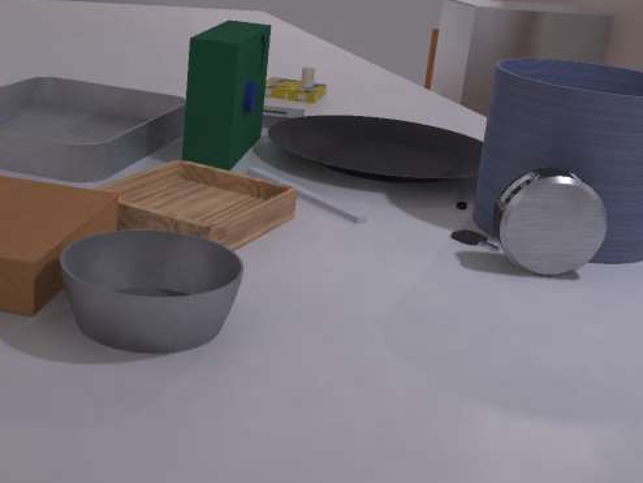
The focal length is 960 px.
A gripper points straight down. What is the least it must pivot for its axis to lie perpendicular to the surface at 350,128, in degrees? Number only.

19

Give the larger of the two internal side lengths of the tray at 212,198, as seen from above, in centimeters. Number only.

13.1

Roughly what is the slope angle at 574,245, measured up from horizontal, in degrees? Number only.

90

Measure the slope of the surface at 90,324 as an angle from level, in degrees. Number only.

71

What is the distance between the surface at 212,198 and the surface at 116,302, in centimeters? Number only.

30.7

